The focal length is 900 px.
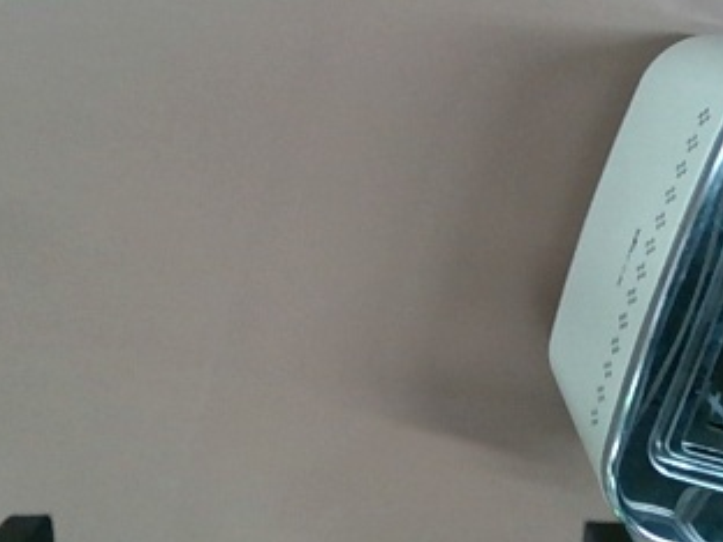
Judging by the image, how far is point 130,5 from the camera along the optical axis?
1.764 ft

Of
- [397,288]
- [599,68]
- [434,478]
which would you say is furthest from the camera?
[434,478]

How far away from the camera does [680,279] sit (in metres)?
0.394

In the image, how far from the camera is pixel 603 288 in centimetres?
48.7

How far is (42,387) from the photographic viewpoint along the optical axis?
2.001ft

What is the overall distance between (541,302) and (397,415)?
0.403 ft

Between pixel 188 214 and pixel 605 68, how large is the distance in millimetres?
276

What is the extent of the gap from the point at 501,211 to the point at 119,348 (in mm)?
266

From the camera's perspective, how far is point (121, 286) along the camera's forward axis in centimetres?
58.8

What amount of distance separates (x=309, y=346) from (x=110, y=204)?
15.7 centimetres

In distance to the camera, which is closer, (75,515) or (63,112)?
(63,112)

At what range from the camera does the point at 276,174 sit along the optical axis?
22.23 inches

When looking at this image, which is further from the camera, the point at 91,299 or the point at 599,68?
the point at 91,299

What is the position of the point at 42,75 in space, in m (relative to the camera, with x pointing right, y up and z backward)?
(-0.196, 0.121, -0.551)

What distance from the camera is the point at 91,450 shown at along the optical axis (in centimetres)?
62.3

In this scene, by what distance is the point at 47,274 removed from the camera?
587mm

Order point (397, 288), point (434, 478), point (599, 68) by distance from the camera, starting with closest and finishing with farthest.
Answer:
1. point (599, 68)
2. point (397, 288)
3. point (434, 478)

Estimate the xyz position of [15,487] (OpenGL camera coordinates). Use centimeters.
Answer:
(-23.8, -14.9, -63.2)

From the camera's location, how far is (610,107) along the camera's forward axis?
54.7cm

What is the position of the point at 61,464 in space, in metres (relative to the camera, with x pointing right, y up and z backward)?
(-0.205, -0.132, -0.626)

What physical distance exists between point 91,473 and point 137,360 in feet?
0.299

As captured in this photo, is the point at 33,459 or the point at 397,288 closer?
the point at 397,288

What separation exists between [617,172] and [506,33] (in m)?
0.108
